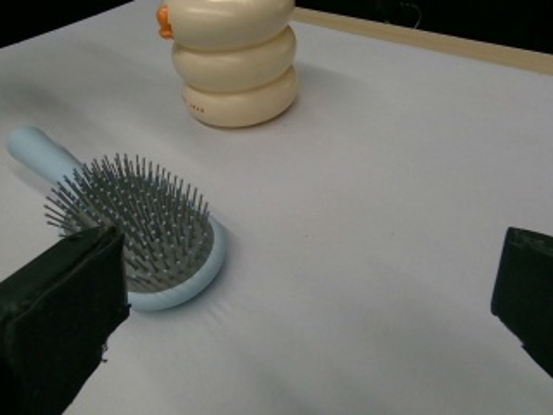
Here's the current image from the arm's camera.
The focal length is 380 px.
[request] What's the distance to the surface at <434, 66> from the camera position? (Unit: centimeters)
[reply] 36.4 centimeters
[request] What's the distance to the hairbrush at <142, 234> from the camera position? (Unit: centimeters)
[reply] 19.4 centimeters
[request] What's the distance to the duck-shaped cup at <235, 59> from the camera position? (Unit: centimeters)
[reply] 27.0 centimeters
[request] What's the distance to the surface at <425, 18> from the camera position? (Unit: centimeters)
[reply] 158.9 centimeters
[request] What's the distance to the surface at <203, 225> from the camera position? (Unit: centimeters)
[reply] 20.9 centimeters
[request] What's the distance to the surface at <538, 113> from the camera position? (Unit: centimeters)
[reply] 29.5 centimeters
